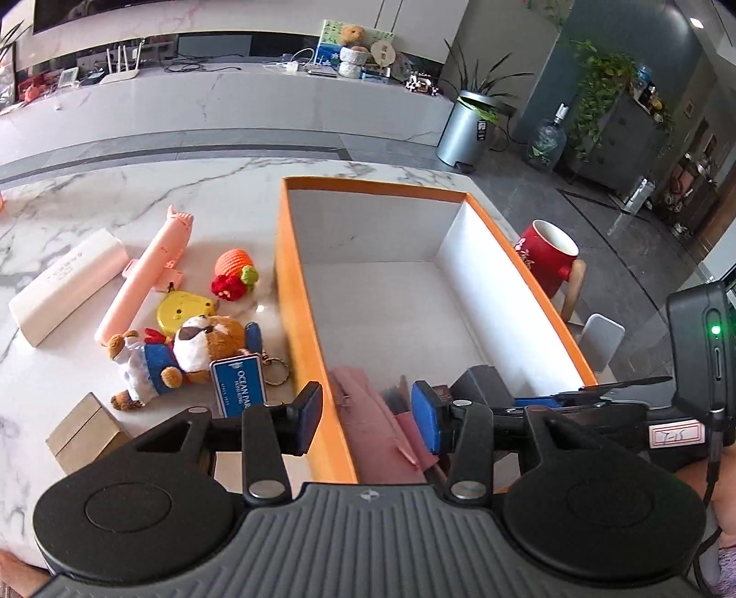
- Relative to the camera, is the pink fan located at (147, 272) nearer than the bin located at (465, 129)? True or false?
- True.
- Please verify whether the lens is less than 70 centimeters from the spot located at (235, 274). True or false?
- True.
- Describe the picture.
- A black robotic gripper is over a marble table with an open orange-edged white box, a plush keychain and other small items, with a counter and plants in the background.
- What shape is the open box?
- Rectangular.
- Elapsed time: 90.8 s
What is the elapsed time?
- 90.8 s
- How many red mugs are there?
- There is one red mug.
